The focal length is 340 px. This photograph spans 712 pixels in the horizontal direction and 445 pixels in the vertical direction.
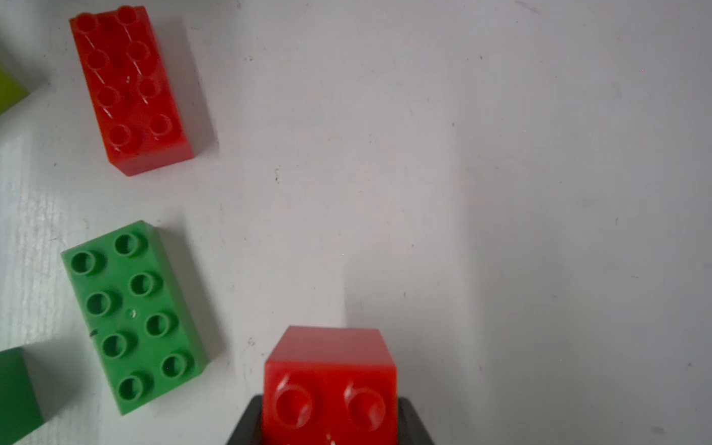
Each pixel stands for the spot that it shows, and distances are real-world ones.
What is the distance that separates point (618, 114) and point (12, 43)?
0.35 meters

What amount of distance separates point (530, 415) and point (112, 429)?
8.12 inches

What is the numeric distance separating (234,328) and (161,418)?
1.82 inches

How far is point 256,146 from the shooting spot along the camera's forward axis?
0.566ft

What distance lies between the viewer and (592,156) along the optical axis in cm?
23.4

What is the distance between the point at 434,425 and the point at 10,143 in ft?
0.78

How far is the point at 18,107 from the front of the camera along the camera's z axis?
0.14 meters

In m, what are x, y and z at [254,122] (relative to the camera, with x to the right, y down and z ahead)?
(-0.054, -0.049, 0.174)

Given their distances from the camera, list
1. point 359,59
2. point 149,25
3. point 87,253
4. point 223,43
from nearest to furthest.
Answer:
point 87,253 → point 149,25 → point 223,43 → point 359,59

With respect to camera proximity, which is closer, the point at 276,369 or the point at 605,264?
the point at 276,369

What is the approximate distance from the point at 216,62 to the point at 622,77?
0.882ft

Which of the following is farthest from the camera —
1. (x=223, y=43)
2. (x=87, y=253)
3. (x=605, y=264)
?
(x=605, y=264)

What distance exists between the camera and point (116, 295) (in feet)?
0.42

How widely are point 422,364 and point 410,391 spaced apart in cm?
1.4

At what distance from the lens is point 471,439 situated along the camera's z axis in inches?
7.15

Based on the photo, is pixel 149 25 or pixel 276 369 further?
pixel 149 25

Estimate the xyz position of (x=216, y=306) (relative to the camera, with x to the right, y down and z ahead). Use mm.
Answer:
(-67, 37, 156)

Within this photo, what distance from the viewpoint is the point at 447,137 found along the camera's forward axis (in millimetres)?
206

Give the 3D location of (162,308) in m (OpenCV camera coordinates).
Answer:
(-0.080, 0.033, 0.132)

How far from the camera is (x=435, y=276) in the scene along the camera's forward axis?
0.19 m

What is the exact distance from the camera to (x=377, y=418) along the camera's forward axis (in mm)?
80

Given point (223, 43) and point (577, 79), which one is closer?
point (223, 43)

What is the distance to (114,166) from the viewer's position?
0.14 m
